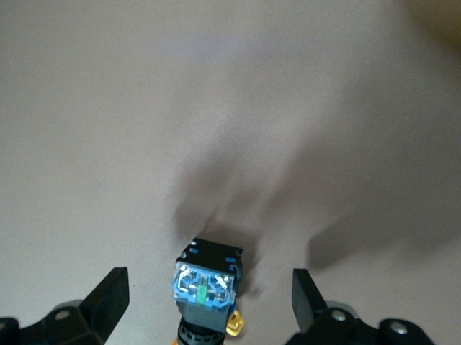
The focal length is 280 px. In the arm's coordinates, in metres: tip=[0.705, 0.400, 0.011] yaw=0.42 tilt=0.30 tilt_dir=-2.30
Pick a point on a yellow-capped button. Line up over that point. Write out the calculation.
Yellow-capped button: pixel (208, 284)
Spot straight below the gripper: (213, 274)
Gap right in the image ≈ 0.004 m
Gap up in the image ≈ 0.009 m, ignoring height (the point only appears below the landing spot because of the viewpoint)
Image right, in the arm's axes = (cos(yaw), sin(yaw)) = (cos(0.42), sin(0.42)) = (0.913, 0.408)
Image up, in the arm's axes = (-sin(yaw), cos(yaw)) = (-0.408, 0.913)
Move = gap right * image right + gap up * image up = 0.004 * (0.913, 0.408) + 0.009 * (-0.408, 0.913) = (0.000, 0.010) m
Target = tip + move = (0.705, 0.400) + (0.000, 0.010) = (0.705, 0.410) m
Distance to move = sqrt(0.000^2 + 0.010^2) = 0.010 m
Already lined up (within 0.02 m)? 0.010 < 0.02, so yes
